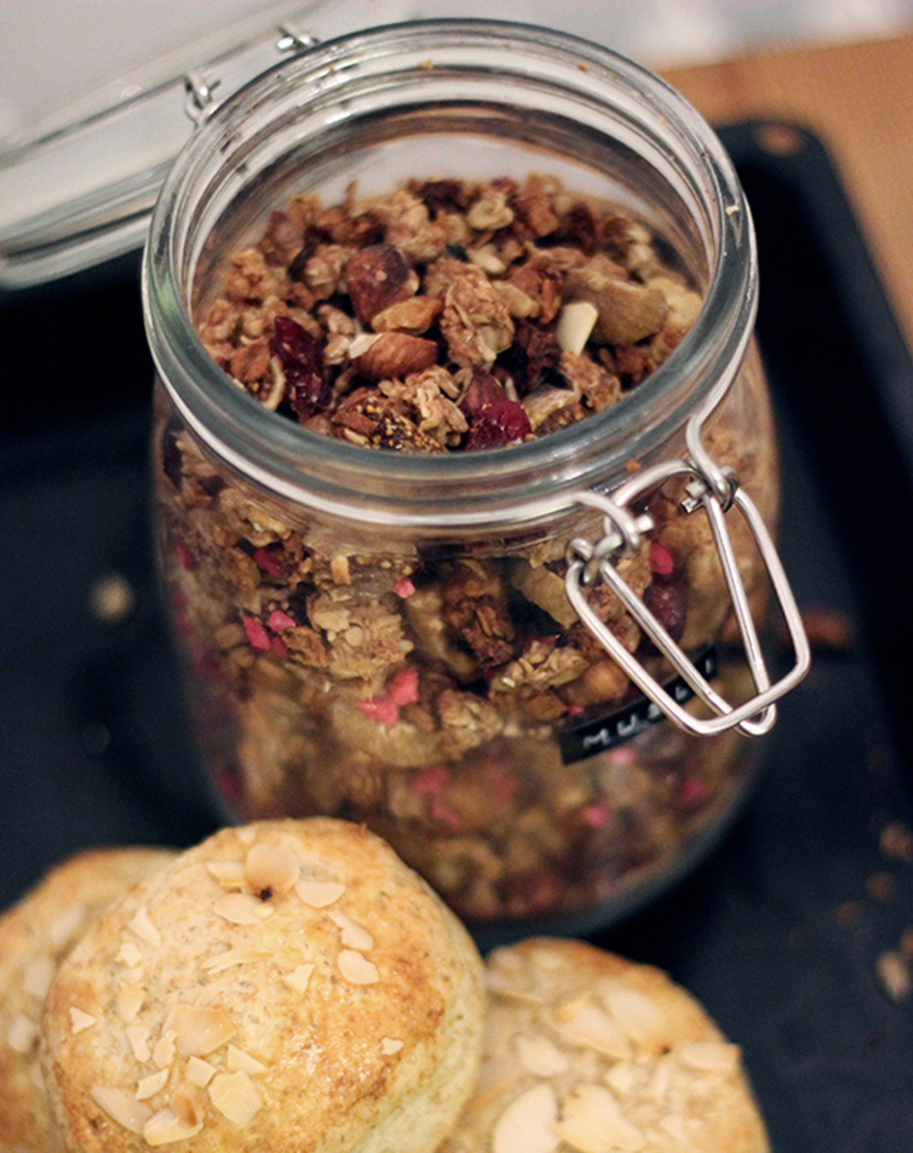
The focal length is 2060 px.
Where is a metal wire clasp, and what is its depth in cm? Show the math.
Pixel: (631, 540)
Opposite edges: (628, 483), (759, 734)
Span in pixels = sqrt((759 - 628)**2 + (734 - 483)**2) = 283 px
Actual span ~ 4.6 cm
Distance = focal length * actual span / span in pixels = 2060 * 4.6 / 283 = 33.5 cm
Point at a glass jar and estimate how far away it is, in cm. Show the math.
Pixel: (472, 557)
Opposite edges: (408, 29), (529, 928)
Span in pixels = sqrt((529 - 408)**2 + (928 - 29)**2) = 907 px
Actual span ~ 16.3 cm
Distance = focal length * actual span / span in pixels = 2060 * 16.3 / 907 = 37.0 cm
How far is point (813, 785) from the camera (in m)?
0.454
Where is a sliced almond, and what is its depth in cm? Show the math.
Pixel: (591, 1029)
Opposite edges: (557, 1009), (629, 1050)
Span in pixels = sqrt((629 - 557)**2 + (1050 - 1009)**2) = 83 px
Actual span ~ 1.6 cm
Distance = focal length * actual span / span in pixels = 2060 * 1.6 / 83 = 39.7 cm
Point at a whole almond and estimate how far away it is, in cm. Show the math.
Pixel: (395, 357)
Opposite edges: (354, 364), (437, 348)
Span in pixels = sqrt((437 - 354)**2 + (364 - 348)**2) = 85 px
Actual span ~ 1.5 cm
Distance = focal length * actual span / span in pixels = 2060 * 1.5 / 85 = 36.4 cm
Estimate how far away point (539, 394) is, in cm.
35.6
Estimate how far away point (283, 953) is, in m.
0.358
